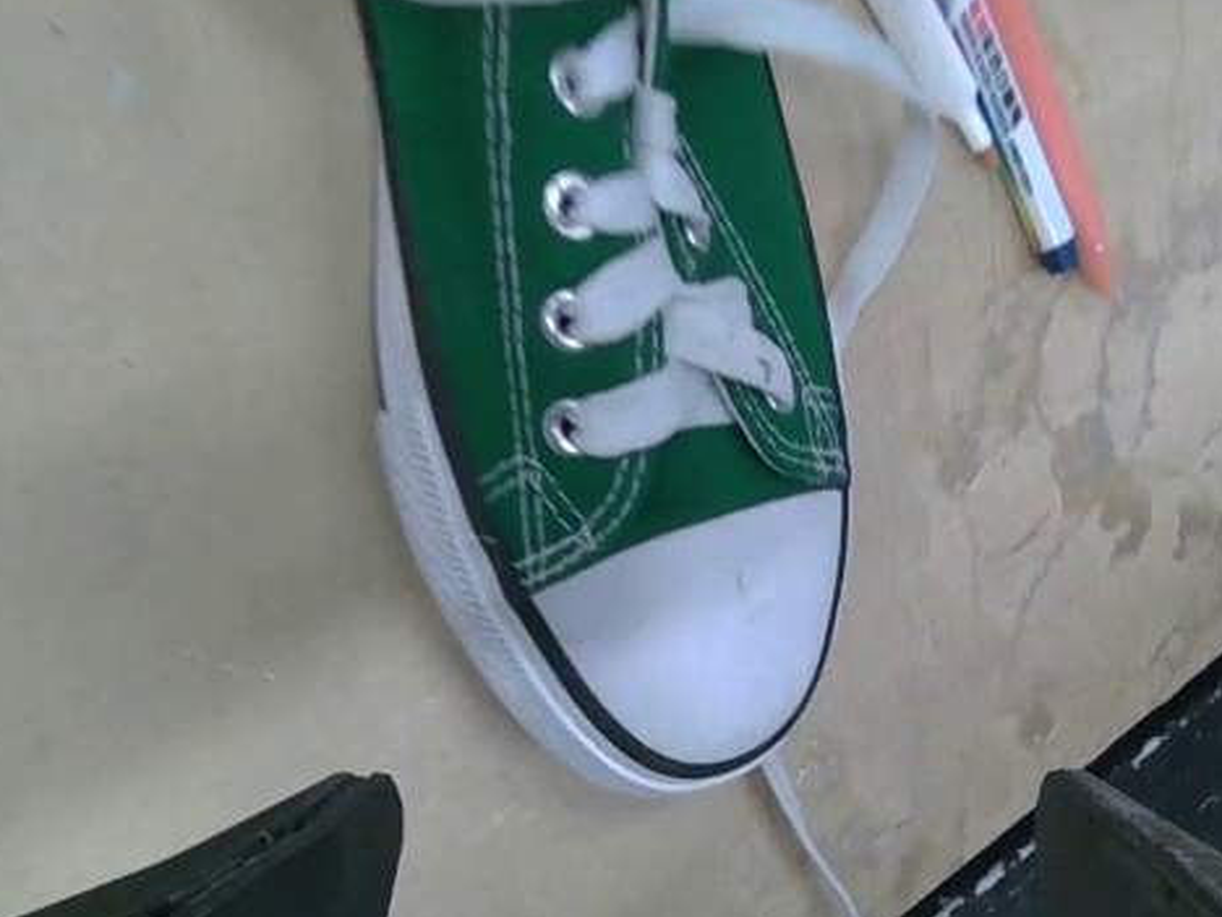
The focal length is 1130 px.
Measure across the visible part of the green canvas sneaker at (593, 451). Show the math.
Real span ≈ 8.8 cm
Edges: (385, 451), (847, 451)
Span in the image = 847 - 385 = 462 px
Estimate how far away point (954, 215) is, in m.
0.27
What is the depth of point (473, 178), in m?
0.17
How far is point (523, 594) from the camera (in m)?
0.19
